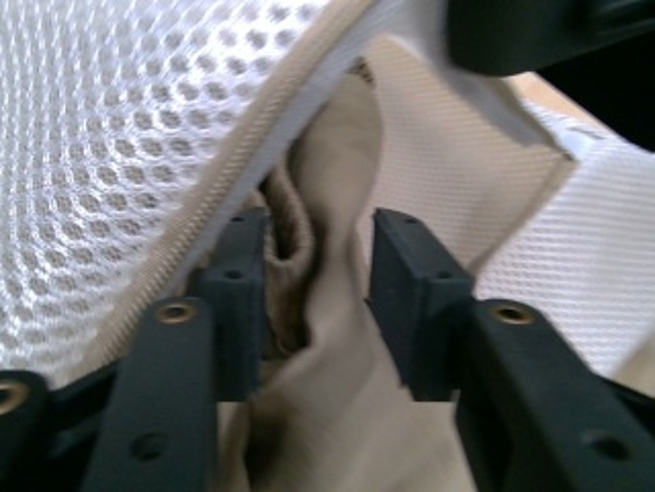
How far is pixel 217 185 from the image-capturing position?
0.11 m

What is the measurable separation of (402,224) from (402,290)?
2.1 centimetres

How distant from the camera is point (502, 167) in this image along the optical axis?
0.821 ft

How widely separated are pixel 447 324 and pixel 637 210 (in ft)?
0.56

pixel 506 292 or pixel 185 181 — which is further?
pixel 506 292

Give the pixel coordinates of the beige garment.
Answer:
(338,408)

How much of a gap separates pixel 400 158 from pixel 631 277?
12.5cm

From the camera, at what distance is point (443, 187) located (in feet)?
0.85

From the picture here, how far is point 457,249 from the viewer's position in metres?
0.24

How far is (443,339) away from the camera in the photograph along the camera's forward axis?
81 mm

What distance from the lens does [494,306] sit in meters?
0.07

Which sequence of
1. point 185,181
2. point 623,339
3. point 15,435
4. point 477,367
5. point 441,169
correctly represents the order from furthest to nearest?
point 441,169 > point 623,339 > point 185,181 > point 477,367 > point 15,435

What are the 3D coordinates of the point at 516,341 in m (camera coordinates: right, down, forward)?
(0.027, 0.014, 0.066)

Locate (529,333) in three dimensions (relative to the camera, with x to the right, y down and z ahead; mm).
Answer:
(30, 13, 69)

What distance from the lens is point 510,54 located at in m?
0.08

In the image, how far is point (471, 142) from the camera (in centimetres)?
26.7

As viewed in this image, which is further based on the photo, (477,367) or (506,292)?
(506,292)

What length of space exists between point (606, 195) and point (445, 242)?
74 millimetres
